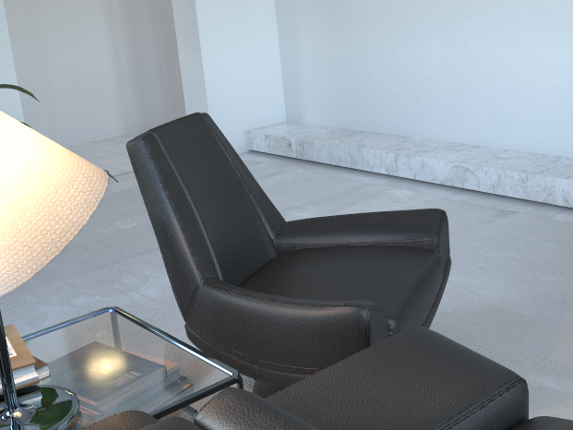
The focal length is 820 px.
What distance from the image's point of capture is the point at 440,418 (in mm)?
1497

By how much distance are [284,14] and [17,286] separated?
4615 mm

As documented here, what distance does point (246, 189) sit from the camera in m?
2.59

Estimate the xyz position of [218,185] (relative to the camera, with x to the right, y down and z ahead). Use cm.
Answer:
(-20, -9, 247)

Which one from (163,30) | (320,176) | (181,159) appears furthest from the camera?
(163,30)

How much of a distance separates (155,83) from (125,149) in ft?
3.25

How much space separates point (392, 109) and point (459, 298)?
239 centimetres

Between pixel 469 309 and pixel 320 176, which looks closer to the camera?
pixel 469 309

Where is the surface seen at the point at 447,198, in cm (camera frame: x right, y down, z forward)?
(84, -8, 423)

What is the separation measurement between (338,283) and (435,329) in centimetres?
62

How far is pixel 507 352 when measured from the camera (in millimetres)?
2550

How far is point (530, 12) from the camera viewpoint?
13.7 ft

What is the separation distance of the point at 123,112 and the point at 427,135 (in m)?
3.05

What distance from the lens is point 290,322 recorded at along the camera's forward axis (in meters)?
1.99

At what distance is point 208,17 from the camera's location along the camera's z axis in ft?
18.1

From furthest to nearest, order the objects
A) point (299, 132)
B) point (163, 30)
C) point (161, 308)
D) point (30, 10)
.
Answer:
point (163, 30) → point (30, 10) → point (299, 132) → point (161, 308)

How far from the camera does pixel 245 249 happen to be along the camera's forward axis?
98.5 inches

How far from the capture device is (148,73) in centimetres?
708

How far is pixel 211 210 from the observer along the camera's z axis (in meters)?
2.40

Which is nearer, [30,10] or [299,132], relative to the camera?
[299,132]

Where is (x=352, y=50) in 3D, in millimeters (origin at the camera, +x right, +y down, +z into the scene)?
(436, -1082, 5311)

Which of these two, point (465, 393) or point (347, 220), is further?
point (347, 220)

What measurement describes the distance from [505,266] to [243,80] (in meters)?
3.01
